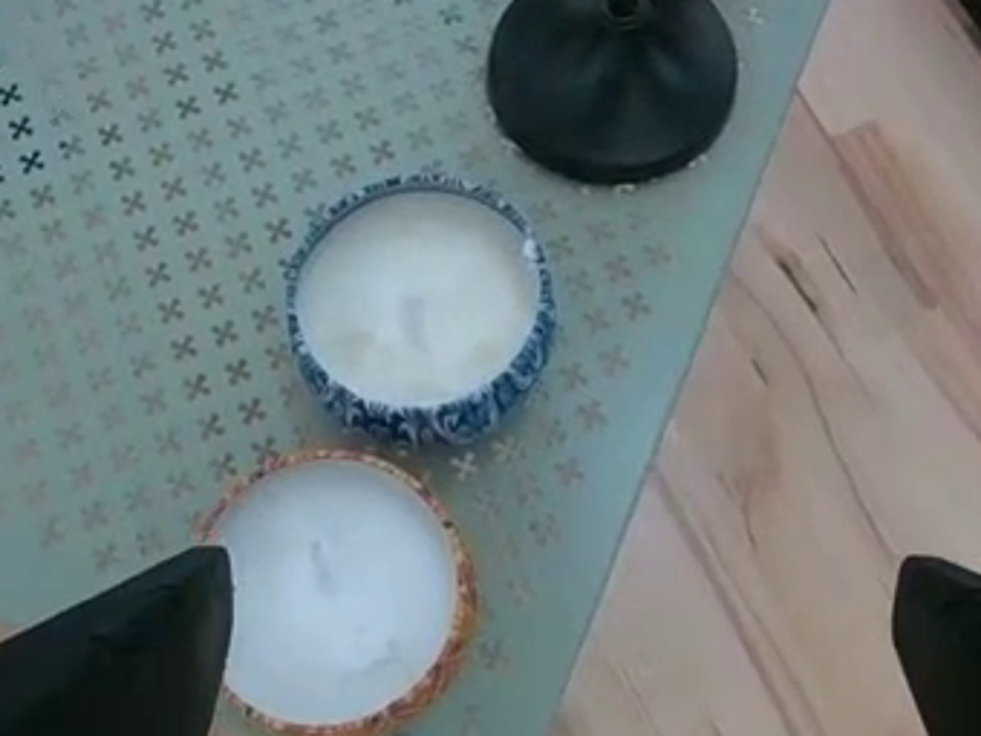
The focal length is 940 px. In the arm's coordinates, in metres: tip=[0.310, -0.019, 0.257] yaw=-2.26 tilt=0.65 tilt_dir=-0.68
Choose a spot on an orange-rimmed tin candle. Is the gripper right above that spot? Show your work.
Orange-rimmed tin candle: pixel (336, 596)
Going straight down, the gripper lands at: (528, 649)
Offset right in the image ~ -0.042 m
Offset up in the image ~ 0.010 m
Image right, in the arm's axes = (cos(yaw), sin(yaw)) = (cos(-2.26), sin(-2.26)) = (-0.636, -0.772)
Image up, in the arm's axes = (-sin(yaw), cos(yaw)) = (0.772, -0.636)
Move = offset right * image right + offset up * image up = -0.042 * (-0.636, -0.772) + 0.010 * (0.772, -0.636) = (0.034, 0.026) m
Goal = tip + move = (0.310, -0.019) + (0.034, 0.026) = (0.344, 0.007) m
Distance to move = sqrt(0.034**2 + 0.026**2) = 0.043 m
Lined up (within 0.02 m)? 0.043 >= 0.02, so no
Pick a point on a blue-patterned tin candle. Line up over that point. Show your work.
Blue-patterned tin candle: pixel (419, 310)
Going straight down, the gripper lands at: (528, 649)
Offset right in the image ~ -0.026 m
Offset up in the image ~ 0.074 m
Image right, in the arm's axes = (cos(yaw), sin(yaw)) = (cos(-2.26), sin(-2.26)) = (-0.636, -0.772)
Image up, in the arm's axes = (-sin(yaw), cos(yaw)) = (0.772, -0.636)
Move = offset right * image right + offset up * image up = -0.026 * (-0.636, -0.772) + 0.074 * (0.772, -0.636) = (0.074, -0.027) m
Goal = tip + move = (0.310, -0.019) + (0.074, -0.027) = (0.384, -0.046) m
Distance to move = sqrt(0.074**2 + (-0.027)**2) = 0.079 m
Lined up before moving (within 0.02 m)? 0.079 >= 0.02, so no
